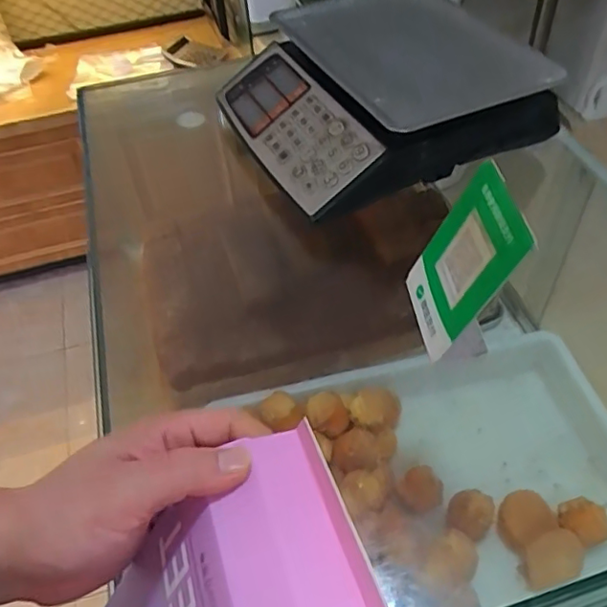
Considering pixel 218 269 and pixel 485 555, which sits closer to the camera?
pixel 485 555

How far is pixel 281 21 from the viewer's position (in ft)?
2.66

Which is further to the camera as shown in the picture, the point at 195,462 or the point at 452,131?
the point at 452,131

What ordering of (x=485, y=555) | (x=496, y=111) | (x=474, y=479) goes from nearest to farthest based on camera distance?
1. (x=496, y=111)
2. (x=485, y=555)
3. (x=474, y=479)

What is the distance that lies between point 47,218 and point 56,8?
739mm

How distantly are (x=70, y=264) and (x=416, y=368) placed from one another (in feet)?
5.16

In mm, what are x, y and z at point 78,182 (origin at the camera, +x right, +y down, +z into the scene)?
(-704, -378, 1799)

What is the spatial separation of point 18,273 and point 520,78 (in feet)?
6.04

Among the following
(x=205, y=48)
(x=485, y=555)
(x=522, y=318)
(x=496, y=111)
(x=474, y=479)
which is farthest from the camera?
(x=205, y=48)

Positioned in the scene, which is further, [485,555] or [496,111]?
[485,555]

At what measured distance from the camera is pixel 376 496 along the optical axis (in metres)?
0.73

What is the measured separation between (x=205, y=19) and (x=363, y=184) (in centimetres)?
165.5

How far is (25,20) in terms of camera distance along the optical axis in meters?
1.86

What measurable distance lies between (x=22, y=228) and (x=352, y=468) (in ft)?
5.05

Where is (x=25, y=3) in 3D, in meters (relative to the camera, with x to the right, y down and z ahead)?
(-0.889, -0.960, 1.842)

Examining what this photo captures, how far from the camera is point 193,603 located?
0.25m

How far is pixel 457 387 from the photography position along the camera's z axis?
0.90 meters

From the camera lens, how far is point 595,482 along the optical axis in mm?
793

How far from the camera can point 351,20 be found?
2.798ft

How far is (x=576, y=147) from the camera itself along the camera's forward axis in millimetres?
743

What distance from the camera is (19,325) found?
197.4cm

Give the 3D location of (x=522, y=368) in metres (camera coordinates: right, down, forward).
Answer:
(0.337, 0.100, 0.888)

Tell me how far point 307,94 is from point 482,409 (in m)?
0.53
